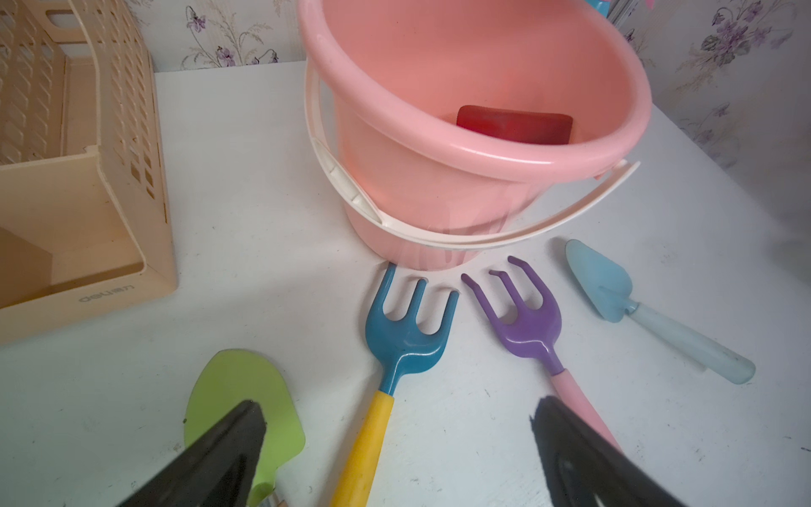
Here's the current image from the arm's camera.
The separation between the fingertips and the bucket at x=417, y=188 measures 11cm.
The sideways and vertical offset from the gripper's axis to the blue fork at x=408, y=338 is 1cm right and 8cm down.
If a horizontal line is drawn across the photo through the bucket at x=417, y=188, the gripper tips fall below it.
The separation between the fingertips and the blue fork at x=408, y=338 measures 15cm.
